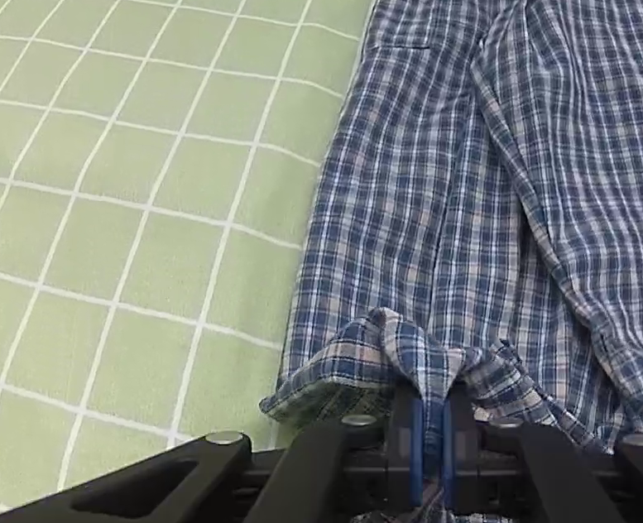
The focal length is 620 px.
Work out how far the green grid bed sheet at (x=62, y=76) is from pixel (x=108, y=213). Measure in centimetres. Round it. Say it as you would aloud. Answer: Ten centimetres.
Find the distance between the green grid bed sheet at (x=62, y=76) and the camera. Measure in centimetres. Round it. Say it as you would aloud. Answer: Thirty centimetres.
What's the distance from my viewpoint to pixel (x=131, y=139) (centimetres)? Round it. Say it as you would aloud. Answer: Twenty-nine centimetres.
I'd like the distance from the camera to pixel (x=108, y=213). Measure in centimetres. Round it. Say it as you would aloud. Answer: Twenty-seven centimetres.
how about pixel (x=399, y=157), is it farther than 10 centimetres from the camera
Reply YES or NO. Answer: YES.
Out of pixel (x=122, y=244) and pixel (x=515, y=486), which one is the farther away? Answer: Pixel (x=122, y=244).
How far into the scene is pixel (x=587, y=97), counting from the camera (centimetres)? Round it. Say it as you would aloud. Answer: Twenty-seven centimetres.
